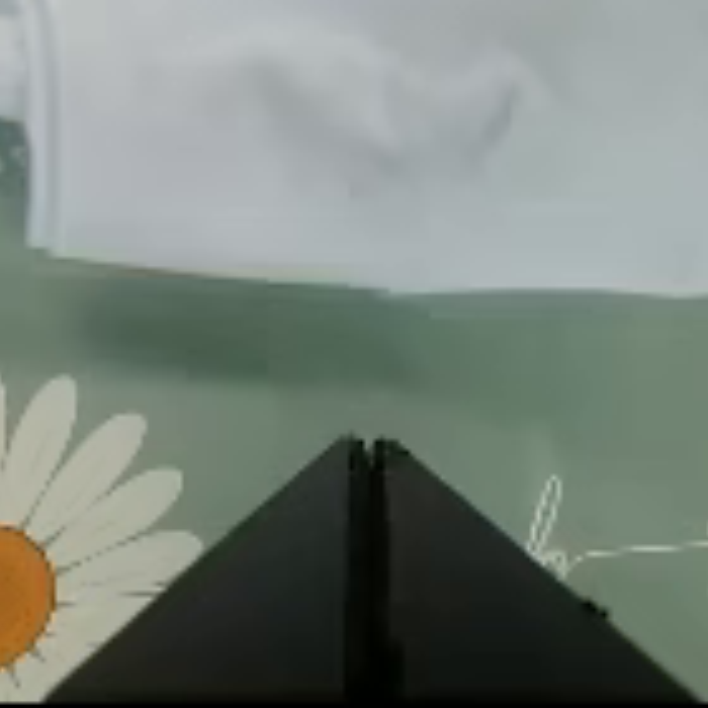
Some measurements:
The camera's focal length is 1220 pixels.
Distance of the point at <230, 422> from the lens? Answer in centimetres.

35.0

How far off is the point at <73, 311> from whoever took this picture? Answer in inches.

12.9

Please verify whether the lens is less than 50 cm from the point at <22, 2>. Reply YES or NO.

YES.

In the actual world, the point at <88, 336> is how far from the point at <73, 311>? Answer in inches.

0.3

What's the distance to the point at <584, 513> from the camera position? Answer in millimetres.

410

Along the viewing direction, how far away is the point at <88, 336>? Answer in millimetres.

330

